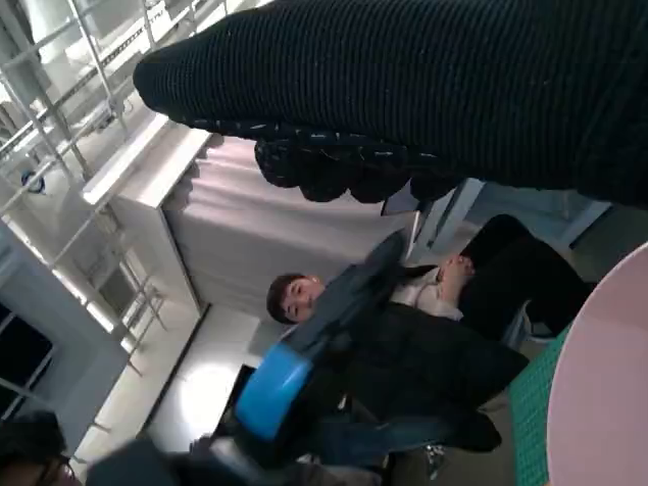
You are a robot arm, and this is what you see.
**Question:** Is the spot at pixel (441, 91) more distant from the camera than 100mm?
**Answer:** no

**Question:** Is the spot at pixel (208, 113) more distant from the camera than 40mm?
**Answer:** yes

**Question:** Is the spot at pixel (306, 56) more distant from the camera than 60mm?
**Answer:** yes

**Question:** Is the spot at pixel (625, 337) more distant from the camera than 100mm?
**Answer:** yes

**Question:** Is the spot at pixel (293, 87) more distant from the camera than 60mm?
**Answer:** yes

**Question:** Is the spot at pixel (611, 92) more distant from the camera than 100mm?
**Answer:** no

